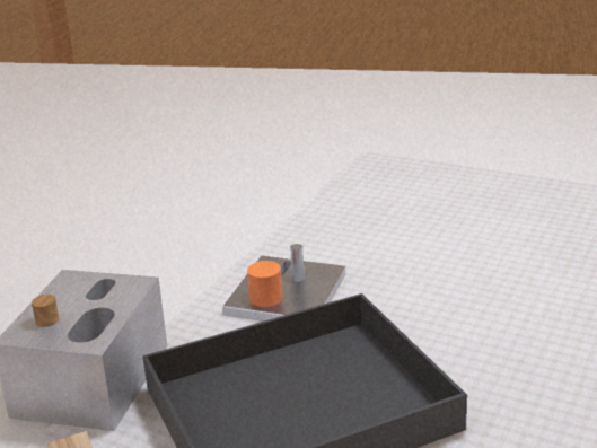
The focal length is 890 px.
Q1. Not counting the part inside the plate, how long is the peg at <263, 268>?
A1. roughly 1.0 inches

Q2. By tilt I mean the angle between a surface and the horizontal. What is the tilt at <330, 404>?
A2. roughly 0 deg

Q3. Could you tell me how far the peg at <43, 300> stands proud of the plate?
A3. roughly 0.6 inches

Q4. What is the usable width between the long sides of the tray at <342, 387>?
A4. roughly 5.1 inches

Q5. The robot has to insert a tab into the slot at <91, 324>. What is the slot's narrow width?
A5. roughly 0.9 inches

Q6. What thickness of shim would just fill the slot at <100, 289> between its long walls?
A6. roughly 0.6 inches

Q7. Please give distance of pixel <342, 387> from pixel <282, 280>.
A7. roughly 5.5 inches

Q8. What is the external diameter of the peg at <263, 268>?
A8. roughly 1.0 inches

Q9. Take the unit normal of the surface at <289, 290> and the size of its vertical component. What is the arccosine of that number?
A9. roughly 0 deg

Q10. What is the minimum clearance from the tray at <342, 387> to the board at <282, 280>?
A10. roughly 0.4 inches

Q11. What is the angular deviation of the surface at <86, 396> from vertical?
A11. roughly 0 deg

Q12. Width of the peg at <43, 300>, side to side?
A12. roughly 0.6 inches

